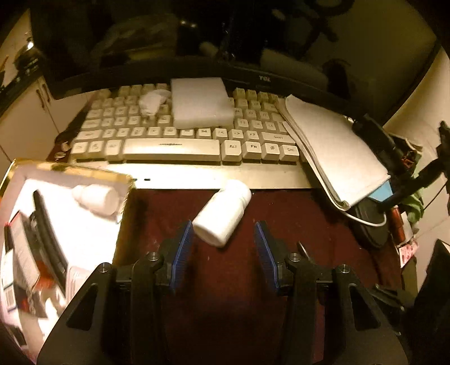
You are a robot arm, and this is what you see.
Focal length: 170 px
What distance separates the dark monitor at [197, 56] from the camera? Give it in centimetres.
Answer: 17.2 cm
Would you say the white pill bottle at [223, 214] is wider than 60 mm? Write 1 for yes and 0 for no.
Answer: 0
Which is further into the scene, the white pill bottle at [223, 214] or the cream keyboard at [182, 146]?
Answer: the cream keyboard
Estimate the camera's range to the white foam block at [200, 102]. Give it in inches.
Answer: 7.2 in
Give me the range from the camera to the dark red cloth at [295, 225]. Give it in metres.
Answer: 0.173 m
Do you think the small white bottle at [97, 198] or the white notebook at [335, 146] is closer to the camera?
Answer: the small white bottle
